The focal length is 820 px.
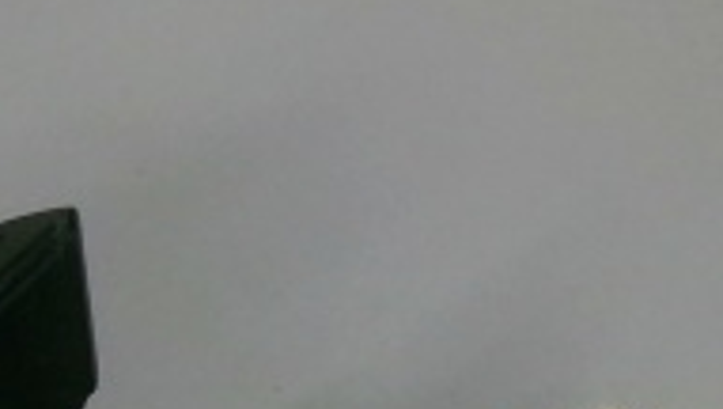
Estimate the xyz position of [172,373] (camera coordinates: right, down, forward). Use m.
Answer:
(-0.034, 0.030, 0.147)

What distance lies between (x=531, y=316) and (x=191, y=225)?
7.0 centimetres

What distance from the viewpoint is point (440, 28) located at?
0.707 feet

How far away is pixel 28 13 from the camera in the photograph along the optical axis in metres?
0.205

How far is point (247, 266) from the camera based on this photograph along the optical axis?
0.533ft

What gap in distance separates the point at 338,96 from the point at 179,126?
38mm

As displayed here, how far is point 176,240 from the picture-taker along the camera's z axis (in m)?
0.165

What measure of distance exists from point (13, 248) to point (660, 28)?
0.192m

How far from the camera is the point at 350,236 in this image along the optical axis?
0.555 ft

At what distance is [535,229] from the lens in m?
0.175

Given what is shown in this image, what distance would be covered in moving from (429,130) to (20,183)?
89 mm

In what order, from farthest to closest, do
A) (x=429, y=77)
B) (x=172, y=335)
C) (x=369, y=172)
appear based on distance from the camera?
(x=429, y=77), (x=369, y=172), (x=172, y=335)

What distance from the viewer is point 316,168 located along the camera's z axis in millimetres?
180

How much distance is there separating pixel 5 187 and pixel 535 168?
11.4 cm

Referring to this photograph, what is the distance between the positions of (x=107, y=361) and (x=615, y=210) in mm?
110

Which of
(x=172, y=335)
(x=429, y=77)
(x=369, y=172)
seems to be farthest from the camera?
(x=429, y=77)

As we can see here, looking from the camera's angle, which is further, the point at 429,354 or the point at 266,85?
the point at 266,85

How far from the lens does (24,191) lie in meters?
0.169

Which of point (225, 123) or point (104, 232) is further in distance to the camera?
point (225, 123)

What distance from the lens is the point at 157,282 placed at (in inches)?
6.24

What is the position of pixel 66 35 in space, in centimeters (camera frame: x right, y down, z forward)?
(-7.2, -4.1, 20.1)

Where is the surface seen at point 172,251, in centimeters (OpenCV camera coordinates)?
(-3.7, 0.9, 16.3)

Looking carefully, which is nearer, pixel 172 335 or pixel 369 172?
pixel 172 335
